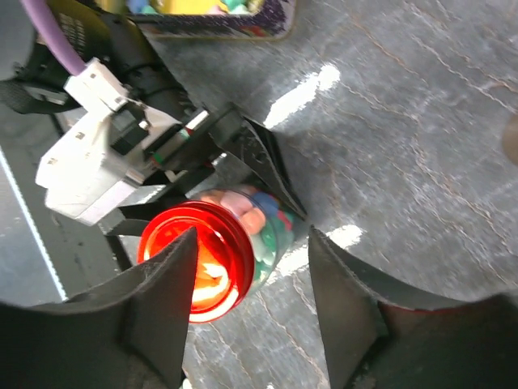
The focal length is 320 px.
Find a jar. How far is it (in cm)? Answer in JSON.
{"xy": [244, 226], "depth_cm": 17.1}
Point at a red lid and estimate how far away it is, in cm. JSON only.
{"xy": [225, 254], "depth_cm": 15.7}
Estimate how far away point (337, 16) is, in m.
0.246
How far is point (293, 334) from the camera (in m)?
0.295
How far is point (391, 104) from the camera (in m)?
0.238
